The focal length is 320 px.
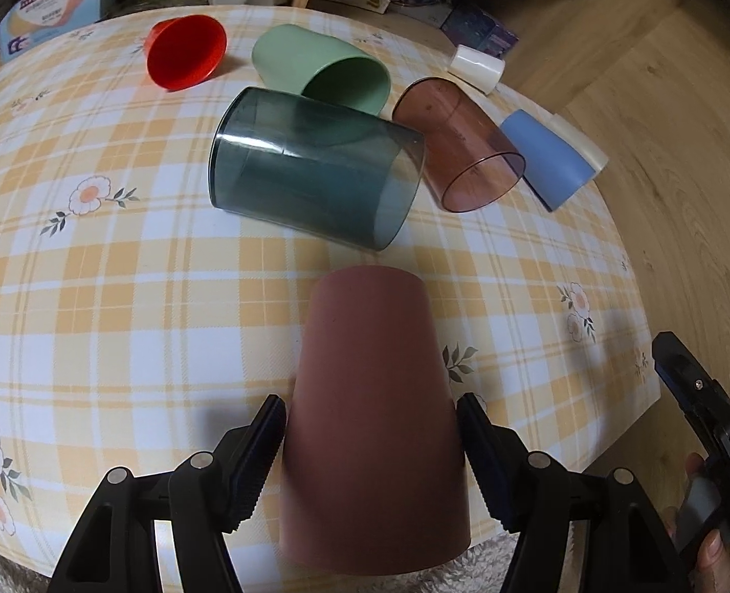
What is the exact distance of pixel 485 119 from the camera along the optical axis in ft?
0.616

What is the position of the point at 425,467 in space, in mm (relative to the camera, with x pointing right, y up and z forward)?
(16, -46, 75)

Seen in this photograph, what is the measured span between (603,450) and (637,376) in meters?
0.151

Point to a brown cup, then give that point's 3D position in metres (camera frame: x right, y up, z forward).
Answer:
(372, 416), at (0.002, -0.032, 0.081)

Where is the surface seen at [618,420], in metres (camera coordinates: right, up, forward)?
(0.273, -0.128, 0.237)

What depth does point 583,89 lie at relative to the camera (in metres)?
0.426

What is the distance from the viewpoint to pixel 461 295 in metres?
0.201

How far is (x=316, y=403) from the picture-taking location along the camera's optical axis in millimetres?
88

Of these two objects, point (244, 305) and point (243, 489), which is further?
point (244, 305)

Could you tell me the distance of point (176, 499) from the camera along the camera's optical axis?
0.167 feet

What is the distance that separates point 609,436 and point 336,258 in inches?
12.16

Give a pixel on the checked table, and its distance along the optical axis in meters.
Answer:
(116,293), 0.122 meters

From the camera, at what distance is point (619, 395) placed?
9.86 inches

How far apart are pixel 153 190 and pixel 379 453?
0.181 m

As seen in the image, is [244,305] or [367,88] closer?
[244,305]

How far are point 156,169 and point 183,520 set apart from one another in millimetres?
189

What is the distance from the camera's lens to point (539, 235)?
0.891 feet

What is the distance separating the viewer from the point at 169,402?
0.382 ft
